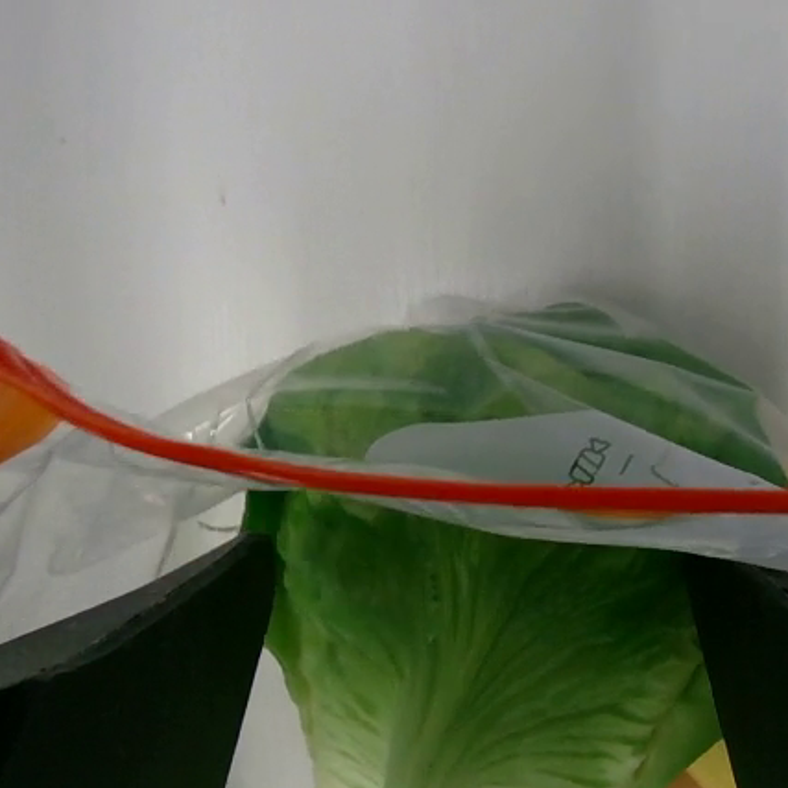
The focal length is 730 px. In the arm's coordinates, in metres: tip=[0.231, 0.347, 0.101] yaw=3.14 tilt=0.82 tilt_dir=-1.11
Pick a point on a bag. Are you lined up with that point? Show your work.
Bag: pixel (491, 515)
Spot straight below the gripper: (479, 547)
Offset right in the image ≈ 0.013 m
Offset up in the image ≈ 0.013 m
Image right, in the arm's axes = (cos(yaw), sin(yaw)) = (cos(3.14), sin(3.14)) = (-1.000, 0.002)
Image up, in the arm's axes = (-sin(yaw), cos(yaw)) = (-0.002, -1.000)
Move = offset right * image right + offset up * image up = 0.013 * (-1.000, 0.002) + 0.013 * (-0.002, -1.000) = (-0.013, -0.013) m
Target = tip + move = (0.231, 0.347) + (-0.013, -0.013) = (0.218, 0.334) m
Length of the move = sqrt((-0.013)^2 + (-0.013)^2) = 0.018 m
Lined up (within 0.02 m)? 0.018 < 0.02, so yes
